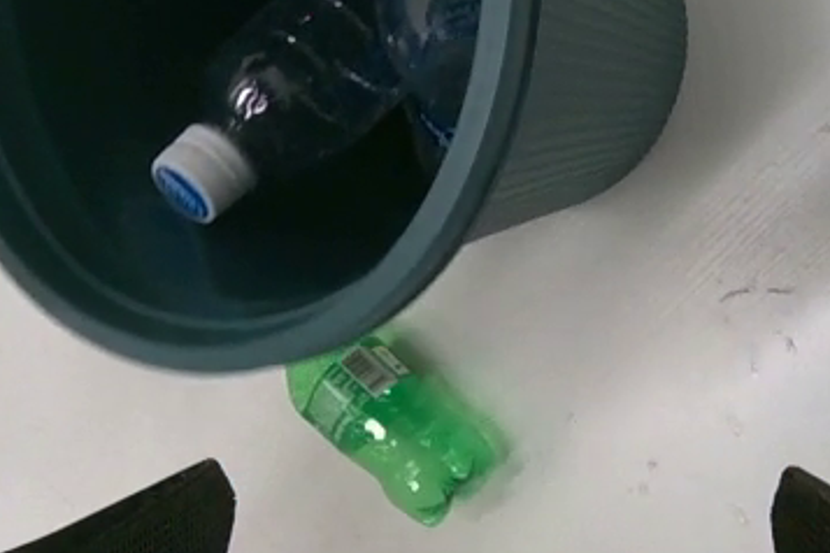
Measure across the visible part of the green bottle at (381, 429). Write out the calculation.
Physical size ≈ 6.5 cm
Endpoints: (351, 461), (431, 377)
Size in the image = √((431 - 351)² + (461 - 377)²) = 116 px
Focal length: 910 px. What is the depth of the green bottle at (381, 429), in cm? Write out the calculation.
Distance from the camera = focal length · physical size / size in the image = 910 · 6.5 / 116 = 51.0 cm
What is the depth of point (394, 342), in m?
0.54
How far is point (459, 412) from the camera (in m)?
0.52
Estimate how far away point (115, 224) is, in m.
0.33
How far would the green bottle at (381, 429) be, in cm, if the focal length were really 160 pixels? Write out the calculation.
Distance from the camera = focal length · physical size / size in the image = 160 · 6.5 / 116 = 9.0 cm
